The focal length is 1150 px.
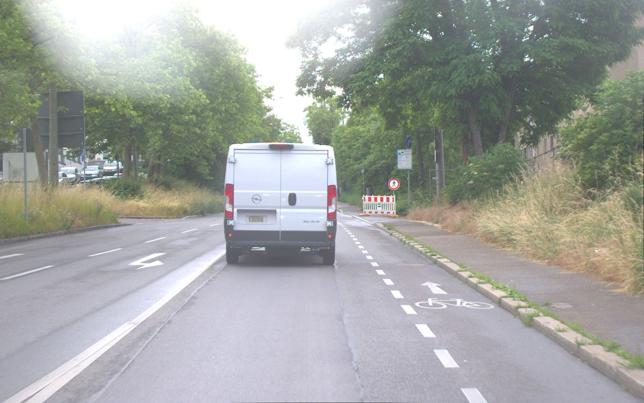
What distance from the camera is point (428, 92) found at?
44.5m

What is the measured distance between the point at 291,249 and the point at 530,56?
61.6ft

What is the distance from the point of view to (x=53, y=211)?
34468 millimetres

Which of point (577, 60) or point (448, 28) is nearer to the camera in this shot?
point (448, 28)

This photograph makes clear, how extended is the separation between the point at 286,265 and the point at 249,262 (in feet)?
3.58

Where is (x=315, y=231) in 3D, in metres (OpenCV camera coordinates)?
(-0.07, 0.59, 19.91)

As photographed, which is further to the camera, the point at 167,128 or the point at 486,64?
the point at 167,128

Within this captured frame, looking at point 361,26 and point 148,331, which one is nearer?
point 148,331

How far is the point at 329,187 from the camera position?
19958 mm

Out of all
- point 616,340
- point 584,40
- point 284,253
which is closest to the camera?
point 616,340

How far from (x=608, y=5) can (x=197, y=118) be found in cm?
2853

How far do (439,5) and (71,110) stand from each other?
46.0ft

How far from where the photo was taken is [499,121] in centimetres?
3881

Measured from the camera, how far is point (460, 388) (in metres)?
8.42

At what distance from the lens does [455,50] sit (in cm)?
3760

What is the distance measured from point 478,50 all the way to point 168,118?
25.8 m

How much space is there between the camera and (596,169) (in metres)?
23.9

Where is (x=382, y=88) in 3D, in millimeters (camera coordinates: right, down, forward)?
(2334, -4006, 42538)

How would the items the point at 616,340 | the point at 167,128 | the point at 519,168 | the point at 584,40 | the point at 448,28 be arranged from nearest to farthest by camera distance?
the point at 616,340
the point at 519,168
the point at 584,40
the point at 448,28
the point at 167,128

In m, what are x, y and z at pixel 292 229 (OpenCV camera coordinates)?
(-0.47, 0.56, 19.94)

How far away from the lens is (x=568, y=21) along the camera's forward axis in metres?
36.1

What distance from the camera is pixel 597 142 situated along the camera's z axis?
24566 mm

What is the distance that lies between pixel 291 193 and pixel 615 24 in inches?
795
